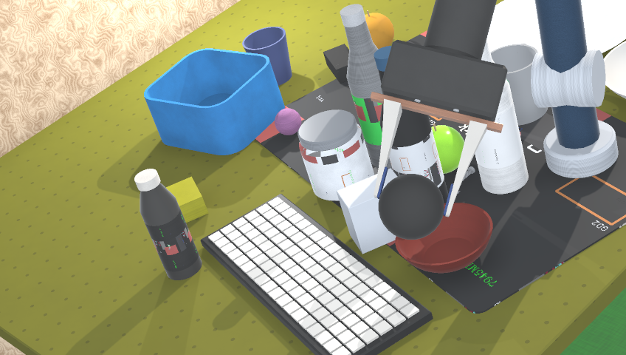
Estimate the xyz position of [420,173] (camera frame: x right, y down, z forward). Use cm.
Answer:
(13.3, -0.5, 148.2)

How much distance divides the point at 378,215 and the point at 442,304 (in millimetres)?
153

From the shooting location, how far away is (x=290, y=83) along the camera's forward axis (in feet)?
6.303

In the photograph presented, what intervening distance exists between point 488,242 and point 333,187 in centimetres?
24.0

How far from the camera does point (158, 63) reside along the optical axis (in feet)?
6.920

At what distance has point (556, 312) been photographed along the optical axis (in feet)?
4.346

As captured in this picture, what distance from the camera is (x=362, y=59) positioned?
5.112 ft

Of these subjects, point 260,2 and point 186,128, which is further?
point 260,2

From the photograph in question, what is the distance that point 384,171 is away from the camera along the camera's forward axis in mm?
1034

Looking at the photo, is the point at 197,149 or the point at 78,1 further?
the point at 78,1

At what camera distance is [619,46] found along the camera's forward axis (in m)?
1.672

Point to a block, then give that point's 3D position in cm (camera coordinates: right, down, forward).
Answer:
(338, 61), at (4.0, -18.1, 187.6)

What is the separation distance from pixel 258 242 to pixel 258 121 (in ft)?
0.983

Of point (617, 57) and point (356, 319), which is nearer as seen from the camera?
point (356, 319)

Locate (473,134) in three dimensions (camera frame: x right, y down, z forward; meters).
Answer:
(0.136, -0.037, 1.020)

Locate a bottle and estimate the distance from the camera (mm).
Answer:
(167, 227), 1518 mm

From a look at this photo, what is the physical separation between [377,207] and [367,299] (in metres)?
0.129

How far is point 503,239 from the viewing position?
4.754 ft

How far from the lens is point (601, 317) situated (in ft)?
8.144
